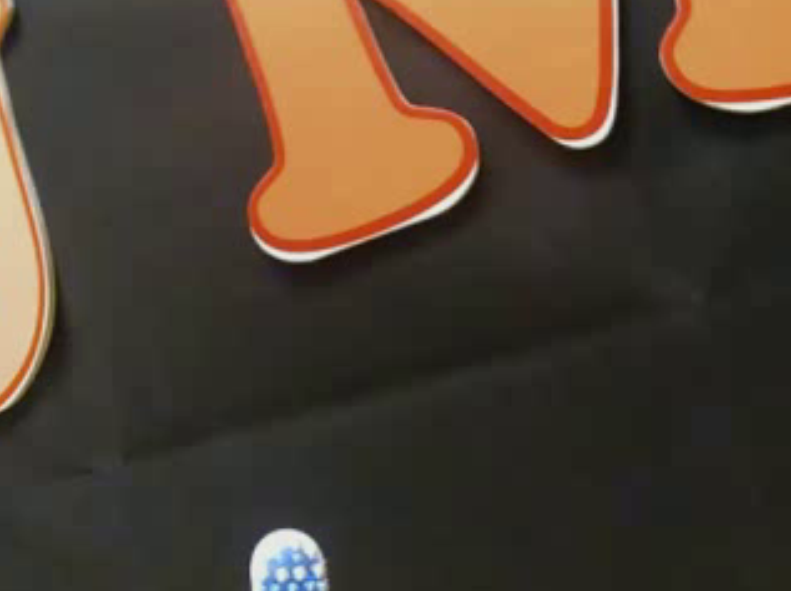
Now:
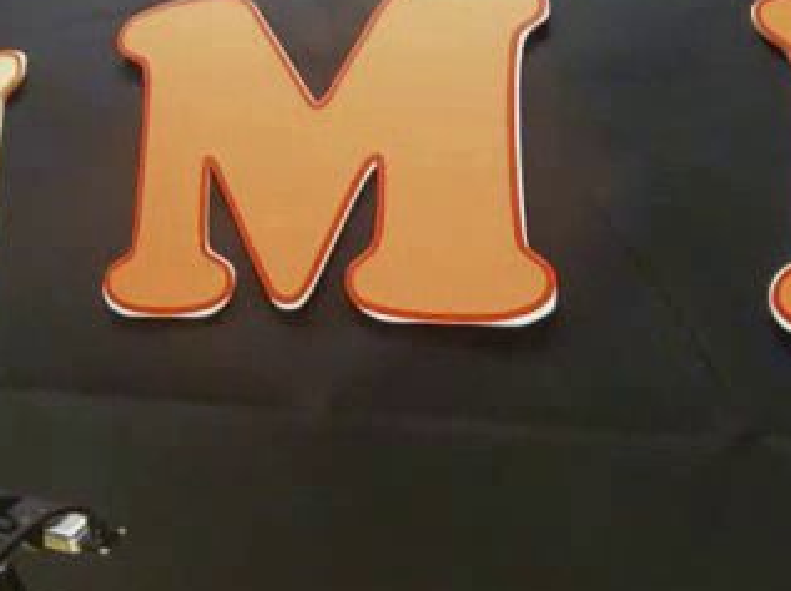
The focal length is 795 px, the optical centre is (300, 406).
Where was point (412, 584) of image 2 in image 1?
out of view
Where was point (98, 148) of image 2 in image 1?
[159, 39]
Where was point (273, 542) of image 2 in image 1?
[715, 559]
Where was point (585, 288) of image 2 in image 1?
out of view
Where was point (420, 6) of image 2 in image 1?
out of view
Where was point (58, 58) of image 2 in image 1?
out of view
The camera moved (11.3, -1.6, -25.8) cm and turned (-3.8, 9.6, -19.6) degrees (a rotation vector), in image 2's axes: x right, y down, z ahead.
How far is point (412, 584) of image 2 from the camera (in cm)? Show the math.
Same point in image 1: out of view, so can't triangulate
Depth by eye ~ 55.5 cm
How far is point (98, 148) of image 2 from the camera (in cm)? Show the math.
Same point in image 1: (159, 39)
Lens distortion: too large to triangulate
Depth by eye ~ 59.5 cm
